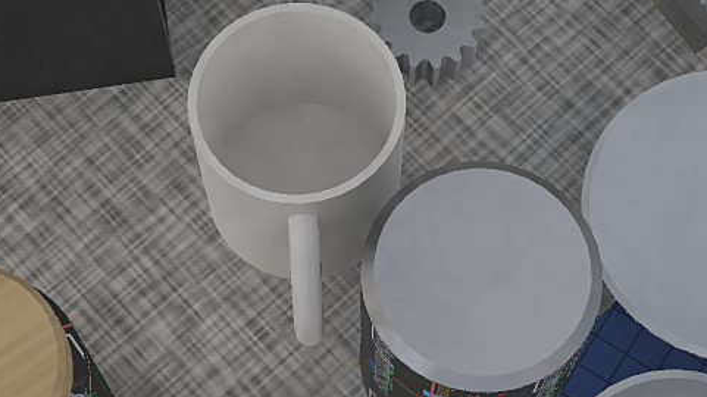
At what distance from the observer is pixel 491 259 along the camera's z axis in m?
0.498

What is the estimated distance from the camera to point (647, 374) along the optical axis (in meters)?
0.576

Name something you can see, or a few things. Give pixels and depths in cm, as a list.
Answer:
- mug [299,136]: 62.7 cm
- gear [434,8]: 63.6 cm

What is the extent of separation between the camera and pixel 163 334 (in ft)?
1.981

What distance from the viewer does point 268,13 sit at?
1.826 feet

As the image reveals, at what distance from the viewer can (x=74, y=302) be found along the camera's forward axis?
608 mm

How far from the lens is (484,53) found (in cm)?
64.3

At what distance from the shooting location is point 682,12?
0.631 m

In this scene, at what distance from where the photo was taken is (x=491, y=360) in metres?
0.487
